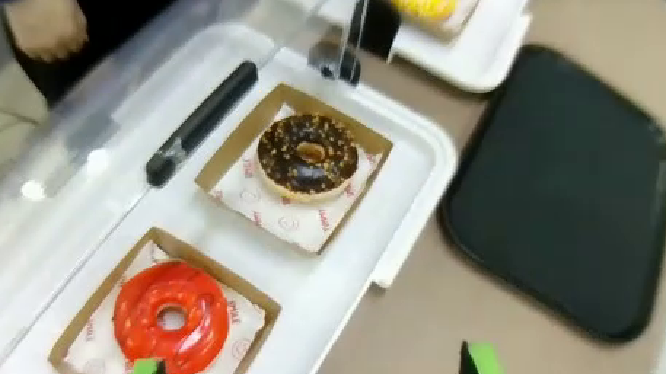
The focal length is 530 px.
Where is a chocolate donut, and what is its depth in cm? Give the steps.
Pixel: (308, 153)
Edges: (258, 157), (357, 157)
Size in the image = 357 - 258 = 99 px
Physical size ≈ 9.1 cm
Depth = focal length · physical size / size in the image = 530 · 9.1 / 99 = 48.7 cm
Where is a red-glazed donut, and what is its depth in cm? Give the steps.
Pixel: (165, 285)
Edges: (118, 295), (225, 341)
Size in the image = √((225 - 118)² + (341 - 295)²) = 116 px
Physical size ≈ 9.2 cm
Depth = focal length · physical size / size in the image = 530 · 9.2 / 116 = 42.0 cm
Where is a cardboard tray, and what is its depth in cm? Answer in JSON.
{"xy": [168, 242], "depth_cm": 43.5}
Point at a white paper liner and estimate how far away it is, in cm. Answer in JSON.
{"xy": [93, 354], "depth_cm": 40.3}
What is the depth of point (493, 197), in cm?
50.5
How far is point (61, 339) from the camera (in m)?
0.387
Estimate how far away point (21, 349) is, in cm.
39.9
